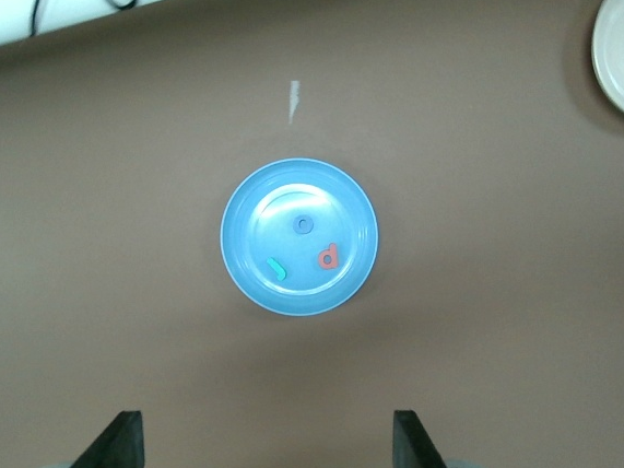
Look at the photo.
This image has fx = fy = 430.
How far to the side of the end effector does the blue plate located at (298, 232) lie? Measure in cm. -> Right by 1.3 cm
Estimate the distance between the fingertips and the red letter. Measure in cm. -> 39.4 cm
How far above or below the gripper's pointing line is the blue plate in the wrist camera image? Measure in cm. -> Up by 6.3 cm
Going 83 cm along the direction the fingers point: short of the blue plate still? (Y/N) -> N
